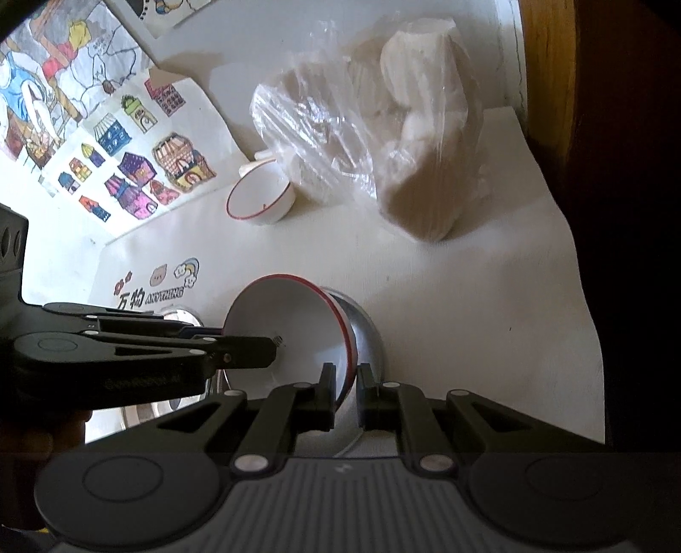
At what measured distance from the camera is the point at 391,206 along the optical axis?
0.208m

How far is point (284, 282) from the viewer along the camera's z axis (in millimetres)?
165

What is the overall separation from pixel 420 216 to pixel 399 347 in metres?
0.098

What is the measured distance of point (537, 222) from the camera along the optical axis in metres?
0.223

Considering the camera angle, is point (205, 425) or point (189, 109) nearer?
point (205, 425)

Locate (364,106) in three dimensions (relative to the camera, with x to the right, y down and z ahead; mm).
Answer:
(13, -131, 193)

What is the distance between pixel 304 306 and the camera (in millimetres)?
176

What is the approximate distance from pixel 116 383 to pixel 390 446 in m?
0.160

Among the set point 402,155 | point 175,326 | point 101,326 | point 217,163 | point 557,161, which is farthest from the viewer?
point 217,163

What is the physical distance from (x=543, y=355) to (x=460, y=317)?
6.9 centimetres

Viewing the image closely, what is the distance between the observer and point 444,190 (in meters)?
0.218

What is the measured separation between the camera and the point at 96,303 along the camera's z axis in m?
0.464

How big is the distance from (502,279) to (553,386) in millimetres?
89

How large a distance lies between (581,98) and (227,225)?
0.408 m

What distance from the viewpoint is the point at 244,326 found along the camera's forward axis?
184 mm

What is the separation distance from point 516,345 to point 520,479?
0.570 feet

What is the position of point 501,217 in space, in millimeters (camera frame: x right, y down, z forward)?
(134, -66, 240)

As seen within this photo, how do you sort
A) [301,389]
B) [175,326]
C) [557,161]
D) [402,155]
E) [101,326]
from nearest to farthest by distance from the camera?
[301,389] → [101,326] → [175,326] → [402,155] → [557,161]

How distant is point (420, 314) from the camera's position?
0.772 feet

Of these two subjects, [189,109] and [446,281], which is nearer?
[446,281]

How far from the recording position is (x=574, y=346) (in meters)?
0.176

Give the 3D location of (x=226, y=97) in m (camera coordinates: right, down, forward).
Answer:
(-0.142, -0.236, 0.306)

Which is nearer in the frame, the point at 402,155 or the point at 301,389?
the point at 301,389
